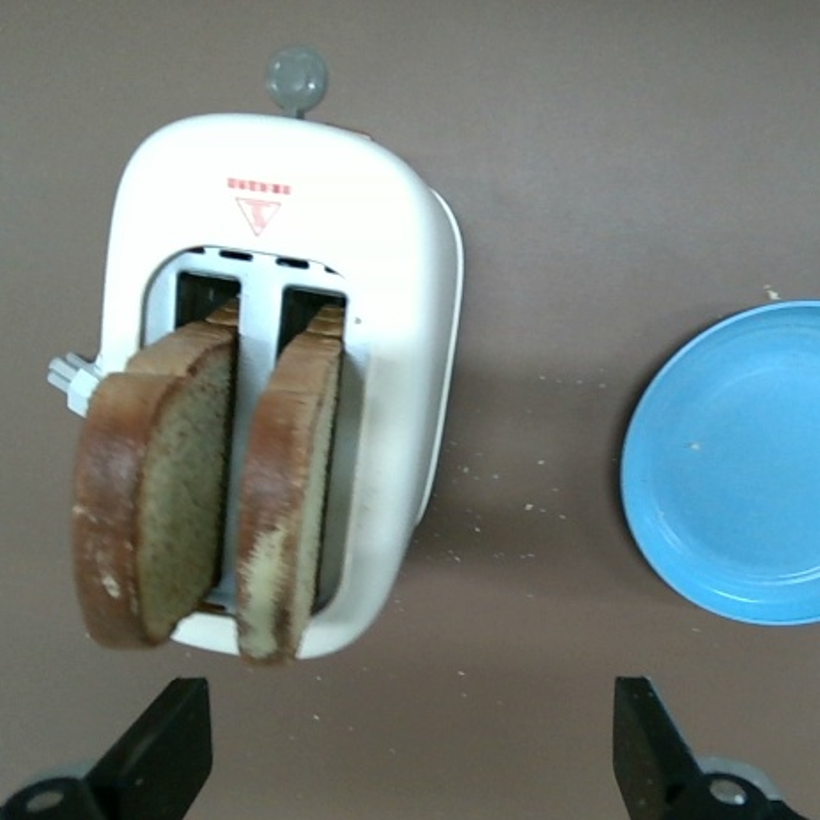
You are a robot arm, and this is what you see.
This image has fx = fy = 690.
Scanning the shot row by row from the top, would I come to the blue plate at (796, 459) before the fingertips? Yes.
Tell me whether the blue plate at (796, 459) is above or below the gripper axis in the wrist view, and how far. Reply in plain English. To bring the jaws onto the blue plate vertically in the wrist view, the gripper should travel 2.4 cm up.
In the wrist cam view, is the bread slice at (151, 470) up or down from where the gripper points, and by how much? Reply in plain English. In the gripper's own frame, the bread slice at (151, 470)'s up/down displacement from the approach line is 4.7 cm up.
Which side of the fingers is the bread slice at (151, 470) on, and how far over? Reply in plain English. With respect to the gripper tips, the lateral displacement of the bread slice at (151, 470) is 8.3 cm to the left.
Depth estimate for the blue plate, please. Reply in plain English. As far as I can tell, the blue plate is 41.8 cm from the camera.
